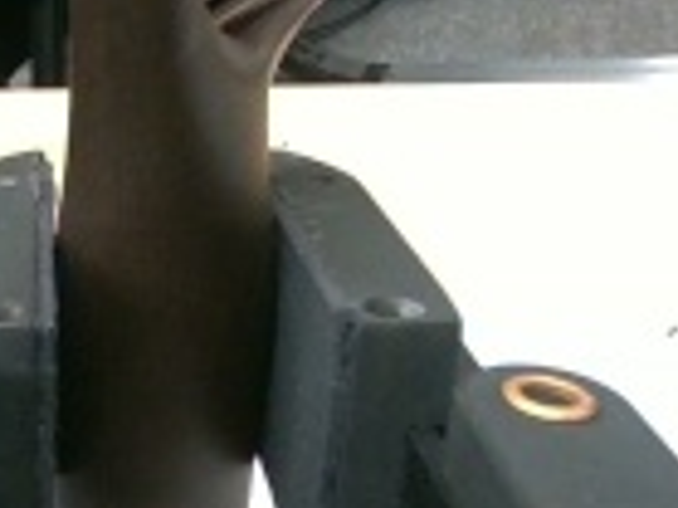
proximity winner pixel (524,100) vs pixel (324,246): pixel (324,246)
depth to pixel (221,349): 0.094 m
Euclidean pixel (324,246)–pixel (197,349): 0.014 m
